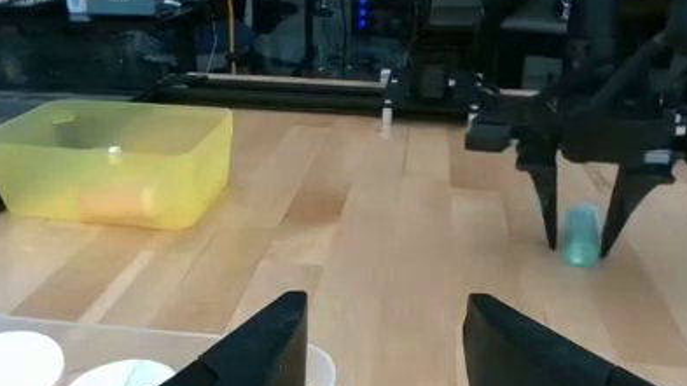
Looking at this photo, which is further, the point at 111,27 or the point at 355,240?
the point at 111,27

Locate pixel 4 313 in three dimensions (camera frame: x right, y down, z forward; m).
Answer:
(-0.233, 0.083, 0.378)

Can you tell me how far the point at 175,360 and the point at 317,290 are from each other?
115 millimetres

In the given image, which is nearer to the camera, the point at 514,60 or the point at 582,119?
the point at 582,119

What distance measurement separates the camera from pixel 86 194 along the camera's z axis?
477mm

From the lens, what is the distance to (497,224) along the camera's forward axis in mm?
519

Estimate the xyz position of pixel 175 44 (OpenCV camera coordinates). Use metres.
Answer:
(-0.740, -0.651, 2.511)

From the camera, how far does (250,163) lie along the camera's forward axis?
2.114 ft

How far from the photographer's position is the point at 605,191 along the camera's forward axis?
590 millimetres

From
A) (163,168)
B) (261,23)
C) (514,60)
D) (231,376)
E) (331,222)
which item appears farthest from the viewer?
(261,23)

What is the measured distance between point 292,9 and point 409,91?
2.849 m

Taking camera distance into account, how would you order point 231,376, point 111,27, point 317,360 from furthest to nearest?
1. point 111,27
2. point 317,360
3. point 231,376

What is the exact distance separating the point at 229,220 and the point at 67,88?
341.2 cm

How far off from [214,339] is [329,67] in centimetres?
308.6

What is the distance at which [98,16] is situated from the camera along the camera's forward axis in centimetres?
213.2

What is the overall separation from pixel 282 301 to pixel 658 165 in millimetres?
376

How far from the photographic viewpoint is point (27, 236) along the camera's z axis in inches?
18.64

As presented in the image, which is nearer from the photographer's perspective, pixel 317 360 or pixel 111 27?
pixel 317 360

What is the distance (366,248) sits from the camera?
473 mm

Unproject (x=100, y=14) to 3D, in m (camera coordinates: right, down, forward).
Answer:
(-0.914, -0.668, 2.142)

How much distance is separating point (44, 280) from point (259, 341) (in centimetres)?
39.7

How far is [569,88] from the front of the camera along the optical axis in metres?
0.398

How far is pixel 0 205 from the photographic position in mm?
516
